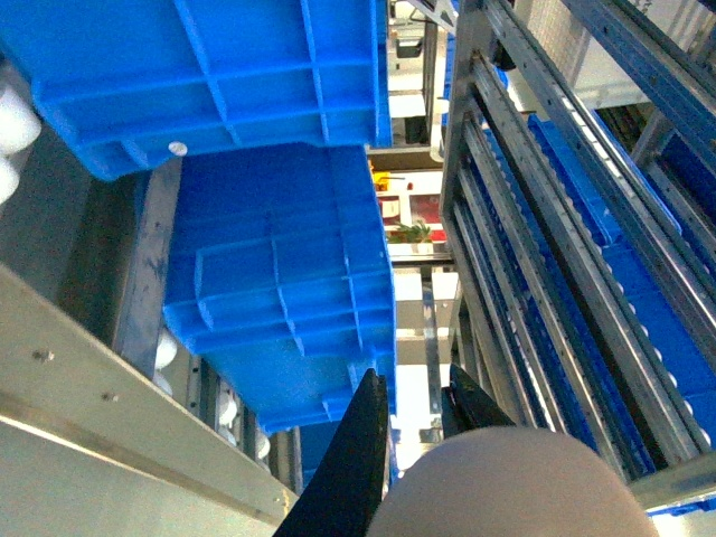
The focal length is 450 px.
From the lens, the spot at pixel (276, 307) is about 32.3 centimetres away.
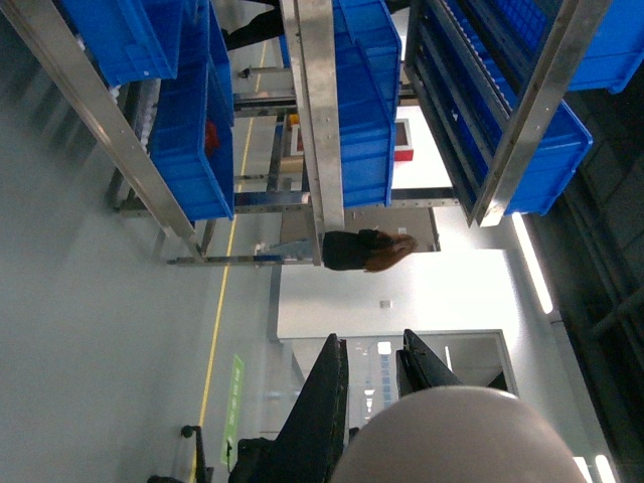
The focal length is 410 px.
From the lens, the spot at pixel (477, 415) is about 6.5 centimetres away.
